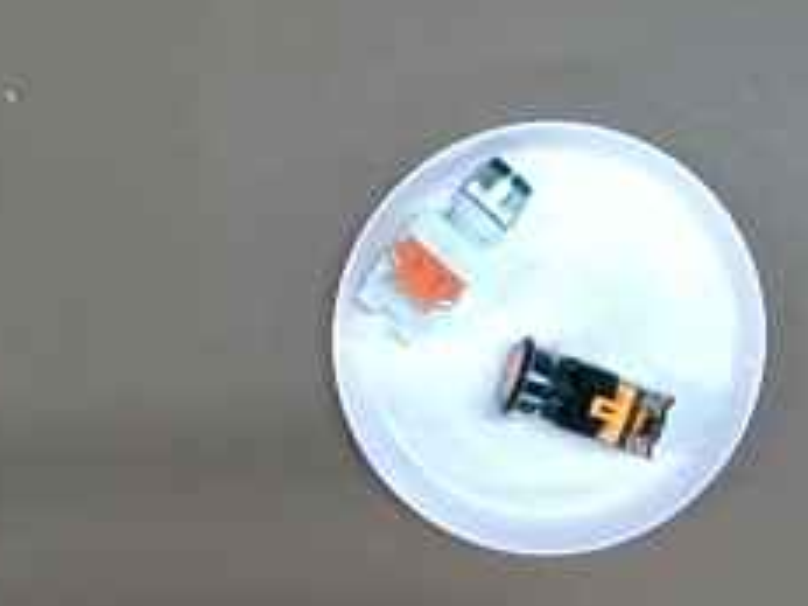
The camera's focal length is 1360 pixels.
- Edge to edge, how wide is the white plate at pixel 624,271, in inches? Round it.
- The white plate at pixel 624,271: about 7 in.
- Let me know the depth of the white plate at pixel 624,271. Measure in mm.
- Around 588 mm.
